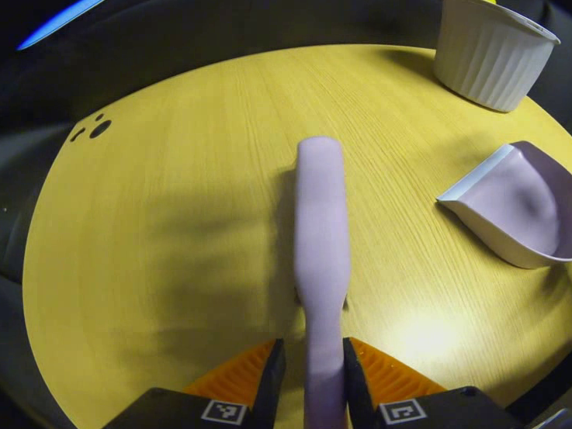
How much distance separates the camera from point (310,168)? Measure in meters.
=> roughly 0.173 meters
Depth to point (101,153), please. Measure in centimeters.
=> roughly 31.5 centimeters
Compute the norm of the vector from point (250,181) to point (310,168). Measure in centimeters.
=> roughly 9.2 centimeters
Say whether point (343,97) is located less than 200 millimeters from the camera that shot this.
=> no
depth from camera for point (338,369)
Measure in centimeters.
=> roughly 10.4 centimeters
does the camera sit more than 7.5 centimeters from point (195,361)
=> yes
